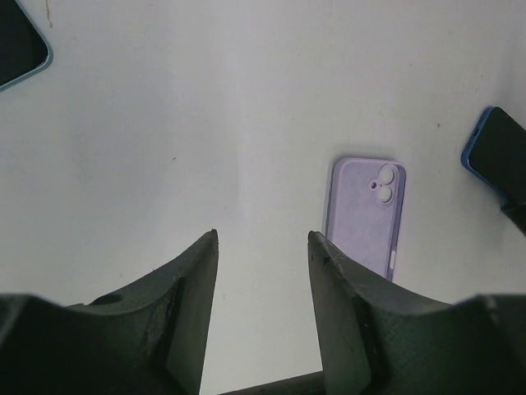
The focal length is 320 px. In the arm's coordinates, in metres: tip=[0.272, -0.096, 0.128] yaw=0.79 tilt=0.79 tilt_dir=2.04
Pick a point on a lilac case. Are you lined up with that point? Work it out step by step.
Lilac case: pixel (362, 224)
Going straight down, the gripper lands at: (220, 199)
Error right in the image ≈ 0.136 m
Error up in the image ≈ -0.032 m
Image right, in the arm's axes = (cos(yaw), sin(yaw)) = (cos(0.79), sin(0.79)) = (0.704, 0.710)
Image up, in the arm's axes = (-sin(yaw), cos(yaw)) = (-0.710, 0.704)
Move = error right × image right + error up × image up = 0.136 × (0.704, 0.710) + (-0.032) × (-0.710, 0.704) = (0.118, 0.074) m
Goal = tip + move = (0.272, -0.096) + (0.118, 0.074) = (0.390, -0.022) m
Length of the move = √(0.118² + 0.074²) = 0.139 m
Lined up (within 0.02 m)? 0.139 ≥ 0.02, so no
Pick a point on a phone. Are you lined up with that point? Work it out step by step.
Phone: pixel (494, 154)
Going straight down, the gripper lands at: (220, 199)
Error right in the image ≈ 0.288 m
Error up in the image ≈ 0.032 m
Image right, in the arm's axes = (cos(yaw), sin(yaw)) = (cos(0.79), sin(0.79)) = (0.704, 0.710)
Image up, in the arm's axes = (-sin(yaw), cos(yaw)) = (-0.710, 0.704)
Move = error right × image right + error up × image up = 0.288 × (0.704, 0.710) + 0.032 × (-0.710, 0.704) = (0.180, 0.227) m
Goal = tip + move = (0.272, -0.096) + (0.180, 0.227) = (0.452, 0.131) m
Length of the move = √(0.180² + 0.227²) = 0.290 m
Lined up (within 0.02 m)? 0.290 ≥ 0.02, so no
